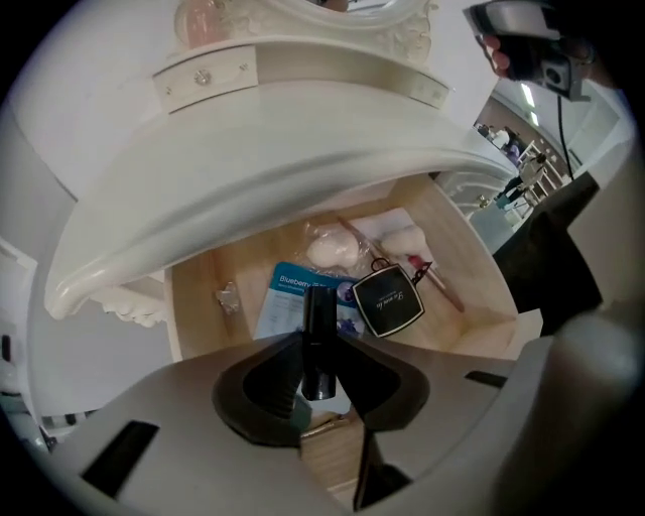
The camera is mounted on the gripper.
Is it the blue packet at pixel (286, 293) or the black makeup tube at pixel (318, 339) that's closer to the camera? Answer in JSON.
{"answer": "black makeup tube"}
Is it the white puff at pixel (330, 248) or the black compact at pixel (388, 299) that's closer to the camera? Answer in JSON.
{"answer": "black compact"}
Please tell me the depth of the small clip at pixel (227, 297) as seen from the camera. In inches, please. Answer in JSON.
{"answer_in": 6.4}
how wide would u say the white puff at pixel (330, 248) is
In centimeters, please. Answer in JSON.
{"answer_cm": 3.6}
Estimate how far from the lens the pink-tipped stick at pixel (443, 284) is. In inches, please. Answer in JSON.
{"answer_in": 6.8}
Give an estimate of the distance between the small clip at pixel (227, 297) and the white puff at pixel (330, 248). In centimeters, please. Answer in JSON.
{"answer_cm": 13.5}
